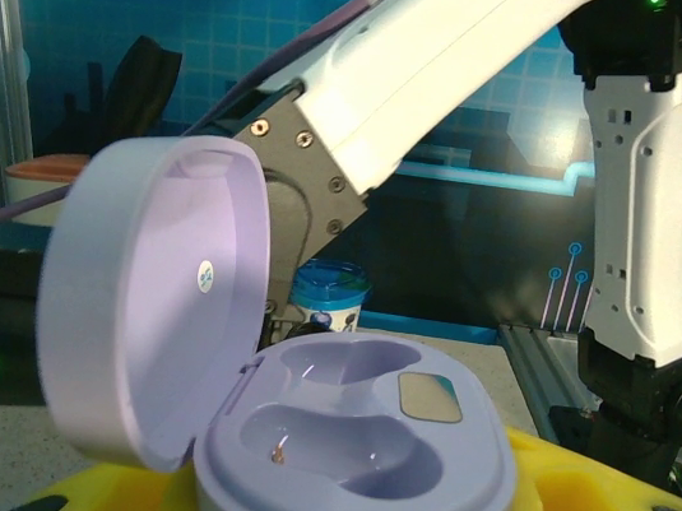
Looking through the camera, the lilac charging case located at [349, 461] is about 6.0 centimeters away.
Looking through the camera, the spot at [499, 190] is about 66.2 centimeters away.
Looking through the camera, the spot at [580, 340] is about 39.3 centimeters away.
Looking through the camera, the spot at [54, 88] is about 70.1 centimeters away.
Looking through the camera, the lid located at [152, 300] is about 6.6 centimeters away.
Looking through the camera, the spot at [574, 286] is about 68.3 centimeters away.
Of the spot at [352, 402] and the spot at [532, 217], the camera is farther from the spot at [532, 217].
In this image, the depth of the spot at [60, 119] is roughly 71.3 centimeters.
